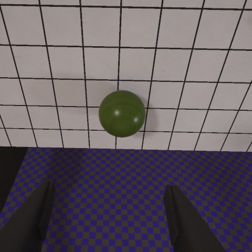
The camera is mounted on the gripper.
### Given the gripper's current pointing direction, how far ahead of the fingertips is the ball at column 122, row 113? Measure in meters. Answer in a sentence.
The gripper's remaining advance to be level with the ball at column 122, row 113 is 0.118 meters.

